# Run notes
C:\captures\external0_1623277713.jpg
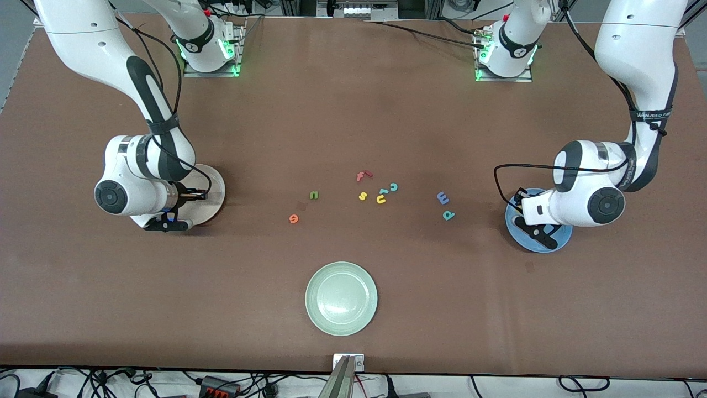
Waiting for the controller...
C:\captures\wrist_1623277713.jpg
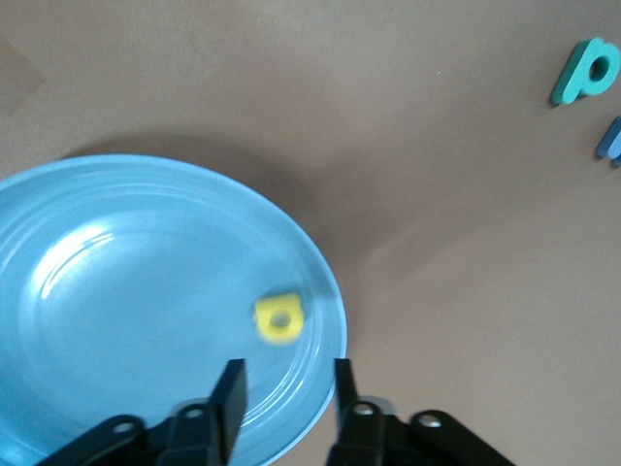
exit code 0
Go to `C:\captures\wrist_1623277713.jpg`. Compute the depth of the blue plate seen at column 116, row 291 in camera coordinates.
0.188 m
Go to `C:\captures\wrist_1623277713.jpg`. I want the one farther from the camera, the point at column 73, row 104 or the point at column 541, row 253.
the point at column 541, row 253
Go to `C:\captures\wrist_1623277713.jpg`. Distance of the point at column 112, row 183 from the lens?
0.164 m
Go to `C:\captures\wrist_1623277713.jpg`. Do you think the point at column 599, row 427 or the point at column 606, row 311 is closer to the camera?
the point at column 606, row 311
